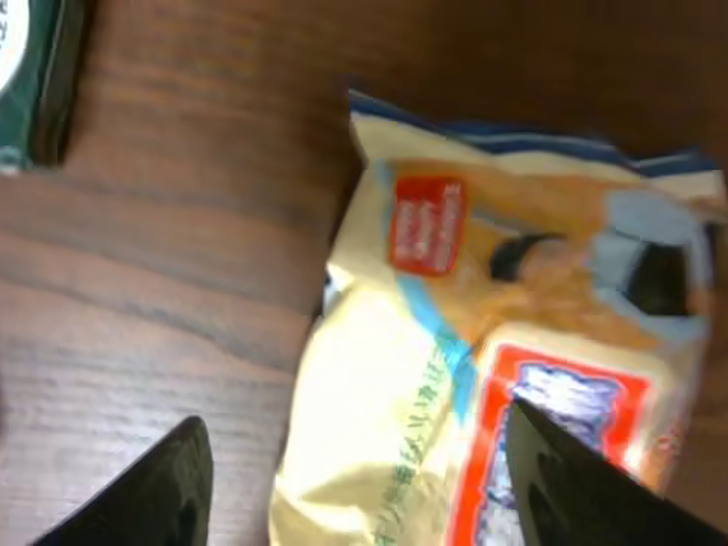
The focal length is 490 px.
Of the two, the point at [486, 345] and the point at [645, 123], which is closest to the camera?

the point at [486, 345]

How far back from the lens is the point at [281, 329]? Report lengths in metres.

about 0.158 m

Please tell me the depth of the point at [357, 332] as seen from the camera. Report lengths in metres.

about 0.133 m

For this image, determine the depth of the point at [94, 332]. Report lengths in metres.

about 0.146 m

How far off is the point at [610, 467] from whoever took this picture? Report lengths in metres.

about 0.069 m

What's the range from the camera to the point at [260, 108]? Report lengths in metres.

about 0.145 m

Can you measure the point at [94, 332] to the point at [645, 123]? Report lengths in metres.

about 0.194 m

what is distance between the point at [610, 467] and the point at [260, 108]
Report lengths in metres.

about 0.125 m

